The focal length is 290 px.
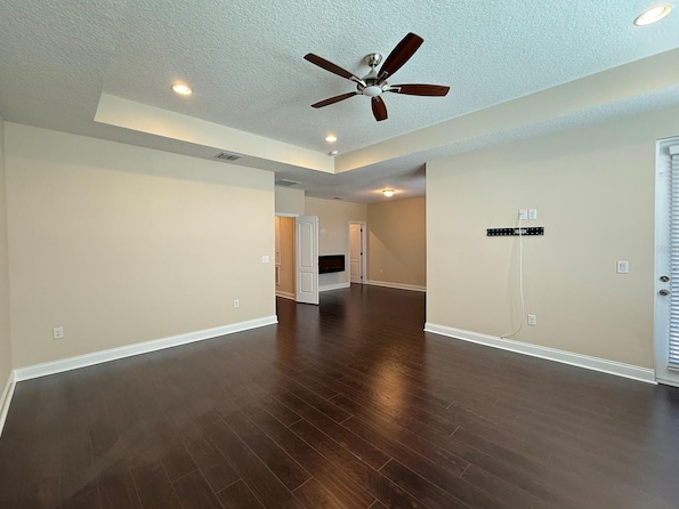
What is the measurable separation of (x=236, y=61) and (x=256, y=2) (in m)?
0.69

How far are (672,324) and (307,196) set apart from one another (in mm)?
7078

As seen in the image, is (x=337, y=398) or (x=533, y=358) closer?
(x=337, y=398)

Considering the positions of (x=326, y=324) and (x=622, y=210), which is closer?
(x=622, y=210)

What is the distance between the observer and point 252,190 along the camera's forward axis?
4.99 meters

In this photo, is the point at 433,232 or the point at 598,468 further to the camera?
the point at 433,232

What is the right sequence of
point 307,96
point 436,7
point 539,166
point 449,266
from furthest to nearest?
point 449,266, point 539,166, point 307,96, point 436,7

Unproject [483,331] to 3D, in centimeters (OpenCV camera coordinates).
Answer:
(204, 109, 424)

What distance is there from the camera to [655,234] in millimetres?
3049

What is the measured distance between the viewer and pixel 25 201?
3078 millimetres

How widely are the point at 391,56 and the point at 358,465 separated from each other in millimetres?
2738

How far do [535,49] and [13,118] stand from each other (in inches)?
193

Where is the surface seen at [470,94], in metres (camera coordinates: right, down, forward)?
(1.40, -1.72, 3.14)

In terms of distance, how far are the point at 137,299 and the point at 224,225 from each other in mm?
1572

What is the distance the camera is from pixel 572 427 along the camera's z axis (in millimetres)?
2365

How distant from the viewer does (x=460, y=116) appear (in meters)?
3.71

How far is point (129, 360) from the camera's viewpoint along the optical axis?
364cm

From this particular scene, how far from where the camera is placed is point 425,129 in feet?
13.3

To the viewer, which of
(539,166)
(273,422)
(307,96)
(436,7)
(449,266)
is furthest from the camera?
(449,266)

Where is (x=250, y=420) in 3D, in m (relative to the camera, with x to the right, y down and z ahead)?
(-0.74, 1.36, 2.44)

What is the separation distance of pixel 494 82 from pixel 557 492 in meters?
3.30

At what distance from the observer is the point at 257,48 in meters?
2.29

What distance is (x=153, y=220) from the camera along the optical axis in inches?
155
